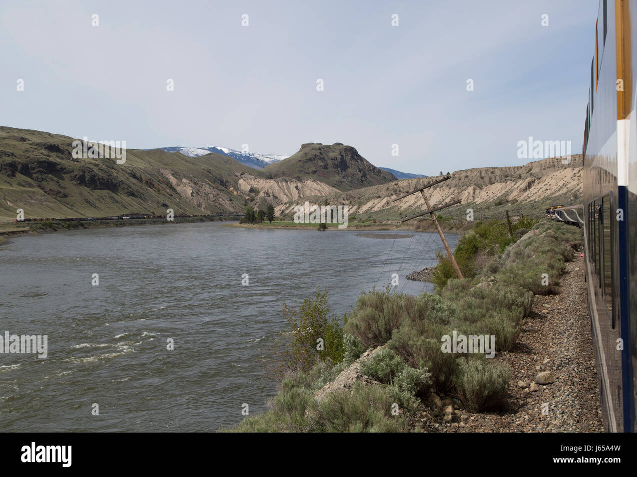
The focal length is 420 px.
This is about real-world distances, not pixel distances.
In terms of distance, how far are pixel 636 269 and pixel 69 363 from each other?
655 inches

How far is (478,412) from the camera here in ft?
19.4

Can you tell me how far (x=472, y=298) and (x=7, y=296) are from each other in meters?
26.9

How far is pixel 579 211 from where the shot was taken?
121 feet

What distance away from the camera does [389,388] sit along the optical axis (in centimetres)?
590

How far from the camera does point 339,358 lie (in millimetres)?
11200

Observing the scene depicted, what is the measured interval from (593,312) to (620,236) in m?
4.36

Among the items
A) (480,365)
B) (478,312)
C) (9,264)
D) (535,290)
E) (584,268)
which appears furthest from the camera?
(9,264)

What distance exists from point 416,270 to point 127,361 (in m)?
25.0

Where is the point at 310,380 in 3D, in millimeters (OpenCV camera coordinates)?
(-196, 3304, 9775)

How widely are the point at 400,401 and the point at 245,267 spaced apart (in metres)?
33.3

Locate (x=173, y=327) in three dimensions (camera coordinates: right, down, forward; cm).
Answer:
(-651, 398, 1899)

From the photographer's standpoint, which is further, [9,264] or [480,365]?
[9,264]

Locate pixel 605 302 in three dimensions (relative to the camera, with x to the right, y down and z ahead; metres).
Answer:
(2.92, 0.65, 4.27)

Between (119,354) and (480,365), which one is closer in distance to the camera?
(480,365)

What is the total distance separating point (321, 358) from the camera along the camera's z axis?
12.2 metres

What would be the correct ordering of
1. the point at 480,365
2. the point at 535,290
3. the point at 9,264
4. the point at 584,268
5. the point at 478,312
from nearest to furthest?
the point at 480,365, the point at 478,312, the point at 535,290, the point at 584,268, the point at 9,264

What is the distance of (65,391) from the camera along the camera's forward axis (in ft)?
41.1

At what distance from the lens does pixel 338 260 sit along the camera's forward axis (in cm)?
4202

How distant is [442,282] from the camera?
24025 millimetres

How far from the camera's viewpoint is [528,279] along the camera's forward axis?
43.1 feet

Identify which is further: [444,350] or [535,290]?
[535,290]

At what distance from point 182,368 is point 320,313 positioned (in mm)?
5010
